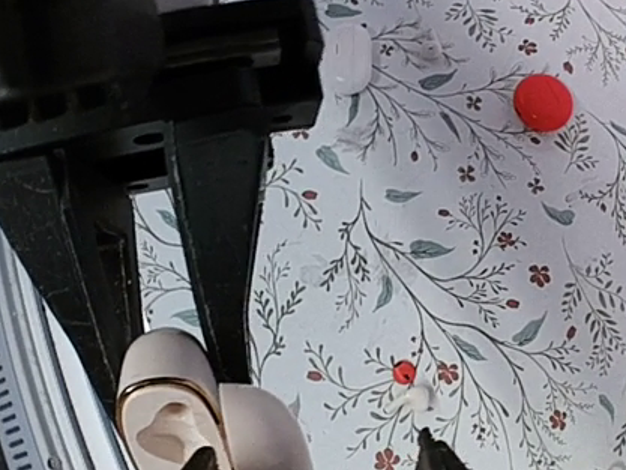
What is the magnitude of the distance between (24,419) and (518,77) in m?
0.50

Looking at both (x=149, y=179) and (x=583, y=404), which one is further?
(x=583, y=404)

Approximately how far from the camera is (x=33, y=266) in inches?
4.11

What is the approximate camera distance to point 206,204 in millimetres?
107

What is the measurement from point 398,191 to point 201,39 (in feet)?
0.93

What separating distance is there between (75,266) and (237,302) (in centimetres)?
3.7

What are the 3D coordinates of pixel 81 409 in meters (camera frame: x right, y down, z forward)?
(-0.181, 0.139, 0.360)

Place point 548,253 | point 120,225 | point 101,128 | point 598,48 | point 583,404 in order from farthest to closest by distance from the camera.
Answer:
point 598,48, point 548,253, point 583,404, point 120,225, point 101,128

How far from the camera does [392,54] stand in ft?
1.34

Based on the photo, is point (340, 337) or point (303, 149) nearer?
point (340, 337)

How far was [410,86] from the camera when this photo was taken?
1.307 feet

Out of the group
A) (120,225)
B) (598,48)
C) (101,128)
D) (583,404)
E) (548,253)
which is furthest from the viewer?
(598,48)

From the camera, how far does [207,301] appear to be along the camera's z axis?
4.36 inches

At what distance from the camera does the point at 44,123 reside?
9.8 centimetres

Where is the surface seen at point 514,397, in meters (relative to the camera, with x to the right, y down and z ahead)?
(0.138, 0.113, 0.324)

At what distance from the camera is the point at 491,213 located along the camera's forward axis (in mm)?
361

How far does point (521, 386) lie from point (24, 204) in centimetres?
32.5

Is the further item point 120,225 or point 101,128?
point 120,225

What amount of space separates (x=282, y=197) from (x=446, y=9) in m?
0.22

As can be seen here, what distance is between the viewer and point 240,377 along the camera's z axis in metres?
0.12

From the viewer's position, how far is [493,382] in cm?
32.9

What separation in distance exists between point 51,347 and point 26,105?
0.34 meters

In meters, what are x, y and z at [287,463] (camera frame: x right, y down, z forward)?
(-0.005, 0.045, 0.094)
